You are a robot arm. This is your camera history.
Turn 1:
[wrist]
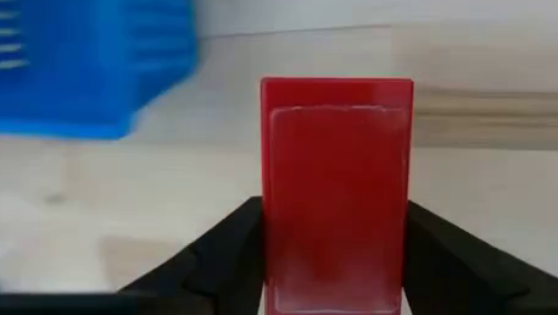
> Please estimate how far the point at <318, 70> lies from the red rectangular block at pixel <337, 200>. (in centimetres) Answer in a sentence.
The estimated distance from the red rectangular block at pixel <337, 200> to the point at <318, 70> is 7.4 cm.
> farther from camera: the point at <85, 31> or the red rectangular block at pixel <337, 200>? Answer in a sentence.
From the camera's viewpoint, the farther of the point at <85, 31> and the red rectangular block at pixel <337, 200> is the point at <85, 31>.
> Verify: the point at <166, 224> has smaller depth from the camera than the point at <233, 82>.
no
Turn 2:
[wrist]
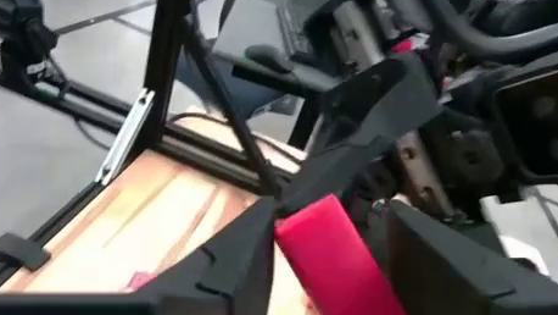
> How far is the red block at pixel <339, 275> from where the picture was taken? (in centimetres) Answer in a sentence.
Along the camera's viewing axis, the red block at pixel <339, 275> is 8.8 cm out.
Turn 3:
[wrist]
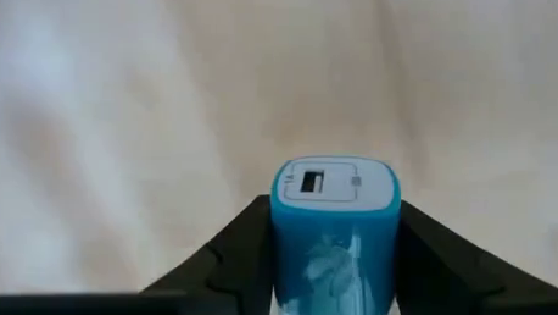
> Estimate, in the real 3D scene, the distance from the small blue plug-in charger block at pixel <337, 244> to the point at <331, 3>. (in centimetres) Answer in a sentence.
The small blue plug-in charger block at pixel <337, 244> and the point at <331, 3> are 8.1 cm apart.
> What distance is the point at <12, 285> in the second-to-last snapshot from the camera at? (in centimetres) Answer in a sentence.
The camera's distance to the point at <12, 285> in the second-to-last snapshot comes out to 42.9 cm.
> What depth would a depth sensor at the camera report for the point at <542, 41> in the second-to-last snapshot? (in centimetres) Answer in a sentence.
The z-distance from the camera to the point at <542, 41> in the second-to-last snapshot is 16.3 cm.
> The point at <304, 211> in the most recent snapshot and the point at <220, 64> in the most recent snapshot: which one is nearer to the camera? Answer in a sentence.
Of the point at <304, 211> in the most recent snapshot and the point at <220, 64> in the most recent snapshot, nearest the camera position is the point at <304, 211> in the most recent snapshot.
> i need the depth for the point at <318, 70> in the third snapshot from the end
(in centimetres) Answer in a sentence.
Relative to the camera, the point at <318, 70> in the third snapshot from the end sits at a depth of 14.9 cm.
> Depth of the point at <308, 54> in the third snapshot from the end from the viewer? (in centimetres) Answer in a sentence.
The depth of the point at <308, 54> in the third snapshot from the end is 14.9 cm.
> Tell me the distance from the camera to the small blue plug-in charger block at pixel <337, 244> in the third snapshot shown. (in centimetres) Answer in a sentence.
The small blue plug-in charger block at pixel <337, 244> in the third snapshot shown appears at a camera distance of 8.3 cm.
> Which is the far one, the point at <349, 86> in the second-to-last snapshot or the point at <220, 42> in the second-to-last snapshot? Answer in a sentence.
Between the point at <349, 86> in the second-to-last snapshot and the point at <220, 42> in the second-to-last snapshot, the greater distance from the camera belongs to the point at <220, 42> in the second-to-last snapshot.
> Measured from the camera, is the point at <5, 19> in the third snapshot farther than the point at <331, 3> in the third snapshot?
yes
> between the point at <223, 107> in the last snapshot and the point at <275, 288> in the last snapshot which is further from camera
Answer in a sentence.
Of the two, the point at <223, 107> in the last snapshot and the point at <275, 288> in the last snapshot, the farther is the point at <223, 107> in the last snapshot.
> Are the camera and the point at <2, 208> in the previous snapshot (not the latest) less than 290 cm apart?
yes
